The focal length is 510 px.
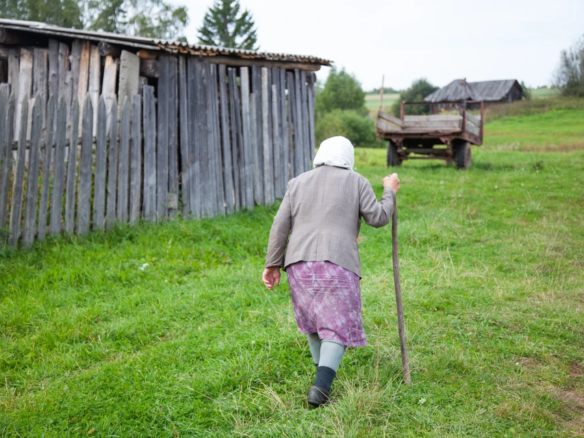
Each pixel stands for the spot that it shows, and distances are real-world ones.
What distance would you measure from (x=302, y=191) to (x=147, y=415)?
1.70 meters

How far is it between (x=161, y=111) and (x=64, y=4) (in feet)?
84.2

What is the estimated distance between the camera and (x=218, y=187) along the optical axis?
788 cm

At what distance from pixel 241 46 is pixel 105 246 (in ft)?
115

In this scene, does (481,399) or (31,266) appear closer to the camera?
(481,399)

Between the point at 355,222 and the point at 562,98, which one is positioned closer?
the point at 355,222

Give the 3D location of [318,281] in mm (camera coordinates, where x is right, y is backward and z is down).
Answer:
(166, -3193, 390)

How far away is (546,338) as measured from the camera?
13.9ft

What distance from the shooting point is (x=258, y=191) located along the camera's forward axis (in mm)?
8533

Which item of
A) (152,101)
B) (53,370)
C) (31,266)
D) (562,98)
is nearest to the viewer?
(53,370)

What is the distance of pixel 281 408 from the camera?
313cm

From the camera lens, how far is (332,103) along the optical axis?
5033cm

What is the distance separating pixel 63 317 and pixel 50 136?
255 centimetres

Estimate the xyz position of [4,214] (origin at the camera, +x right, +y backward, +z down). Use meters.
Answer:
(-3.26, -5.82, -0.05)

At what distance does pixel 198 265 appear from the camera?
19.7 feet

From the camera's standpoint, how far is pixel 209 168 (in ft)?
25.5

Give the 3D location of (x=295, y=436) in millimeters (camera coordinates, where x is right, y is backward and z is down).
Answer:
(19, -2855, 1214)

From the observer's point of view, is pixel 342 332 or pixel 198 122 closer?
pixel 342 332

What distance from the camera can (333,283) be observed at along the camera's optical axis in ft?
10.4

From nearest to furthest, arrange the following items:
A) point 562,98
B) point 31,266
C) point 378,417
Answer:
point 378,417 → point 31,266 → point 562,98

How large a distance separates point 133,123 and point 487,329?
5092mm

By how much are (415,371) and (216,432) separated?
4.79ft

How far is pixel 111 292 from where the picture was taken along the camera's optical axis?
527 cm
